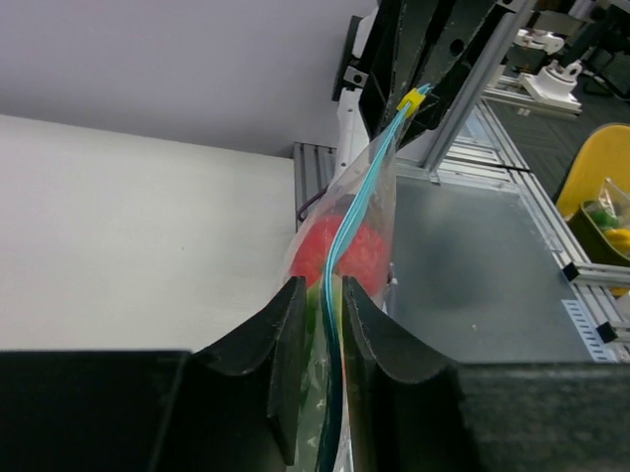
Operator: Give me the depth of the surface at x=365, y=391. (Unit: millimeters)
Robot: 67
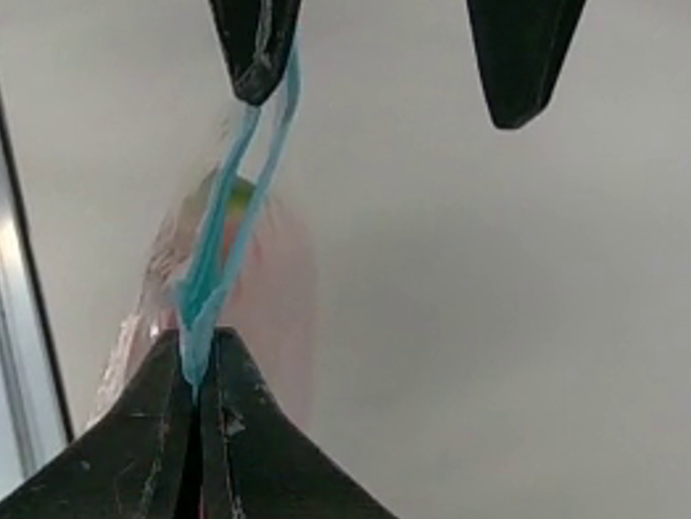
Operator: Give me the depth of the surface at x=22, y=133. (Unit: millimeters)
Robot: 458
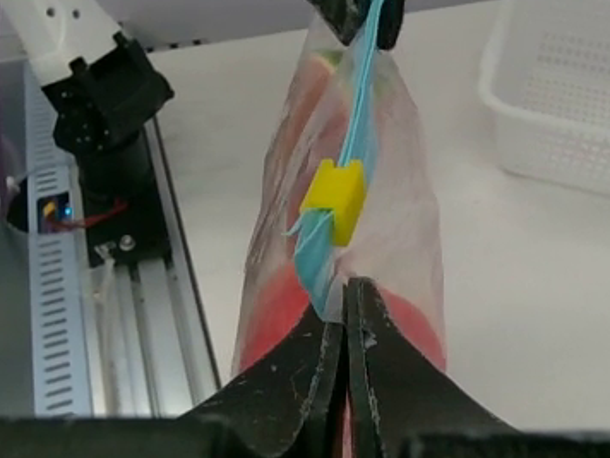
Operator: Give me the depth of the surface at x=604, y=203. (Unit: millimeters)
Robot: 638
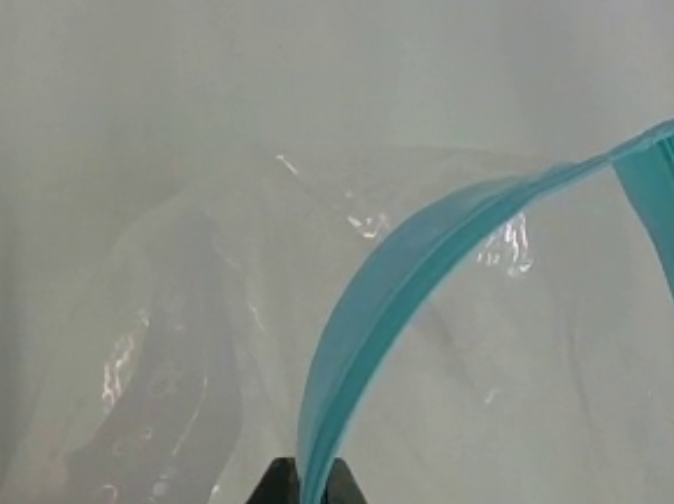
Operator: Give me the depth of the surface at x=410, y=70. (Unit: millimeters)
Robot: 393
